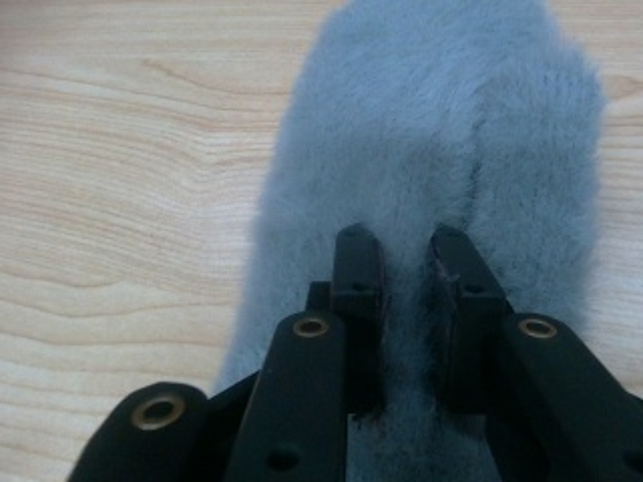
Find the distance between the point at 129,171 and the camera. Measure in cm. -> It's roughly 16.6 centimetres from the lens.
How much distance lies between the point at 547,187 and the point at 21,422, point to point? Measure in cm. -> Around 16.0 centimetres.
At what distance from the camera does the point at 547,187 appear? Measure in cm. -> That's 10.4 centimetres.
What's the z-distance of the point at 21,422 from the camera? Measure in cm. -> The point at 21,422 sits about 13.3 centimetres away.
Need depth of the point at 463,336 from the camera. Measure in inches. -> Looks like 2.9 inches.
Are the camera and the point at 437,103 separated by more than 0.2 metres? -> No
